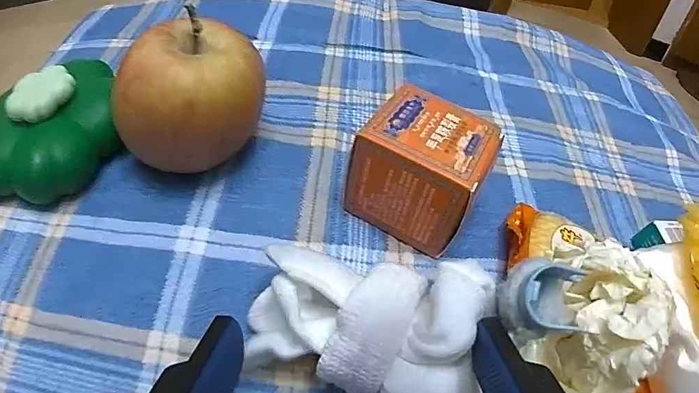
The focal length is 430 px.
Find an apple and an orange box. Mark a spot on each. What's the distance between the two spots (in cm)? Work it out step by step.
Apple: at (188, 85), depth: about 14.5 cm
Orange box: at (419, 163), depth: about 14.8 cm
Offset across the image: about 9.1 cm
Depth offset = 14.8 - 14.5 = 0.3 cm
Distance = sqrt(offset across the image^2 + depth offset^2) = sqrt(9.1^2 + 0.3^2) = 9.1 cm
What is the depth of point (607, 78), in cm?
31.3
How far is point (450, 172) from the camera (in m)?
0.146
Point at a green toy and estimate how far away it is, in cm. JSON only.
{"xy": [46, 160], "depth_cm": 14.8}
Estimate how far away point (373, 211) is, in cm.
17.5
